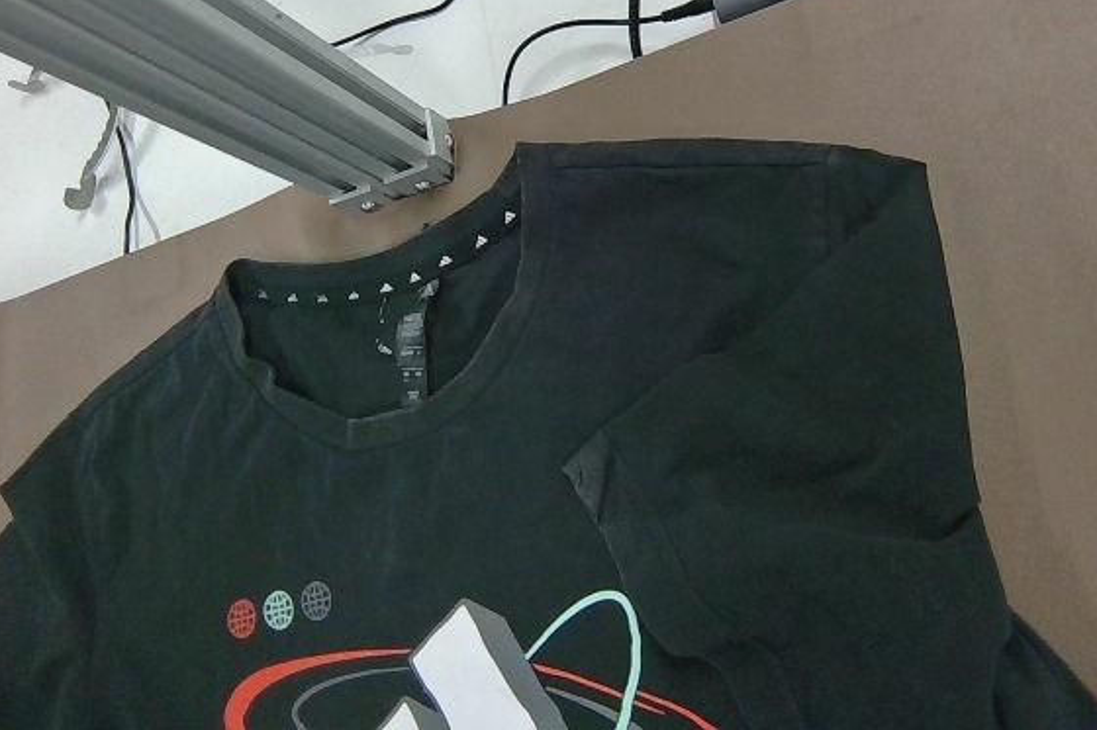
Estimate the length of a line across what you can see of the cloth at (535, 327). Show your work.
True size ≈ 21.7 cm
Endpoints: (535, 145), (535, 635)
Apparent size = 635 − 145 = 490 px
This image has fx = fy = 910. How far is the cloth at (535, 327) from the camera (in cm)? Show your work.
Distance from the camera = focal length × true size ÷ apparent size = 910 × 21.7 ÷ 490 = 40.3 cm
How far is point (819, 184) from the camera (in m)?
0.375
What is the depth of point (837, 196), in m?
0.371
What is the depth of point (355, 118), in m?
0.384
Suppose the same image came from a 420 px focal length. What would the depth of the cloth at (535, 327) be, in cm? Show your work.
Distance from the camera = focal length × true size ÷ apparent size = 420 × 21.7 ÷ 490 = 18.6 cm
